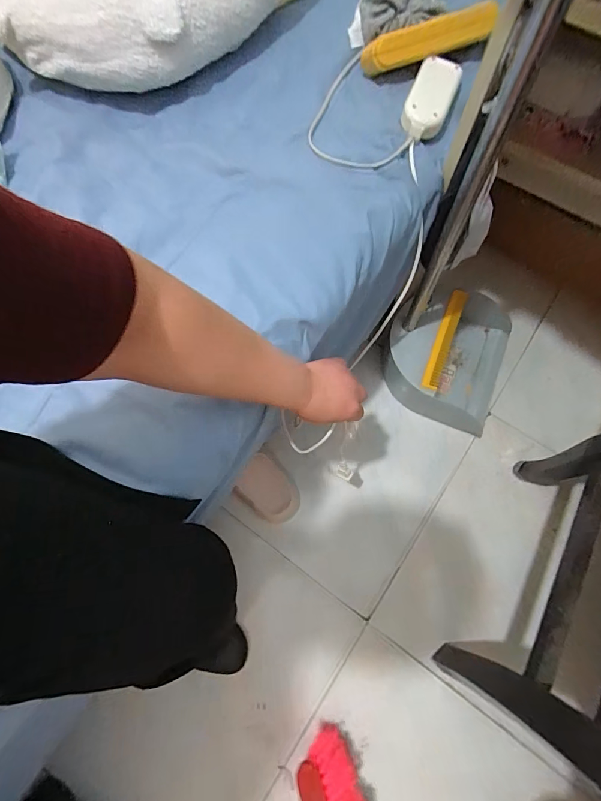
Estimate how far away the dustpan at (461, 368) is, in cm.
80.9
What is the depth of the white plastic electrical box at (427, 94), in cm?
50.1
